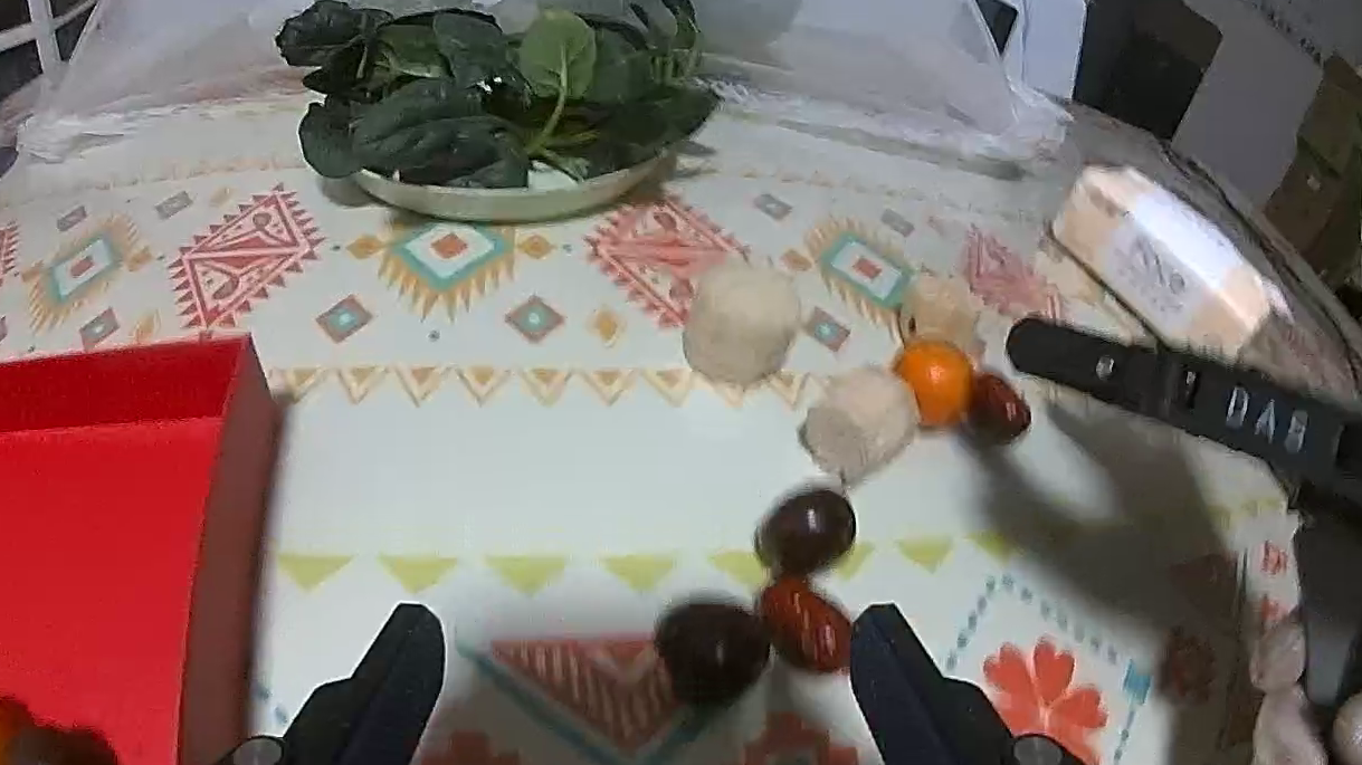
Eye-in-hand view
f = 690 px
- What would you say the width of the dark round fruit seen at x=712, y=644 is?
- 2.6 centimeters
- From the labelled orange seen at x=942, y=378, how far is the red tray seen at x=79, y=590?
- 28.7 centimeters
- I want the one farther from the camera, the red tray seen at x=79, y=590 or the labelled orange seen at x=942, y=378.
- The labelled orange
